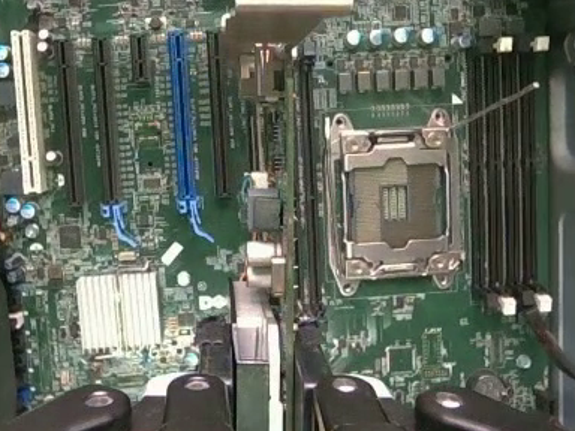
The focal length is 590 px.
### Which is further into the scene, the surface at (331, 409) or the processor socket at (390, 199)?
the processor socket at (390, 199)

### How far does the processor socket at (390, 199) sit from the motherboard at (135, 145)? No need to be exact.
14 centimeters

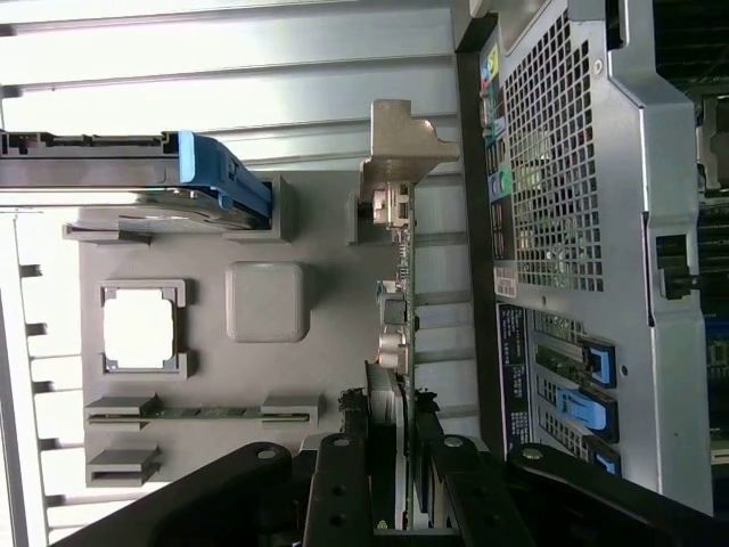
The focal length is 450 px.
### Which is further into the scene, the case wall at (570, 171) or the CPU at (140, 329)?
the CPU

### How far does the green RAM stick at (198, 413) sit from the case wall at (570, 171)? No need to be exact.
25 centimeters

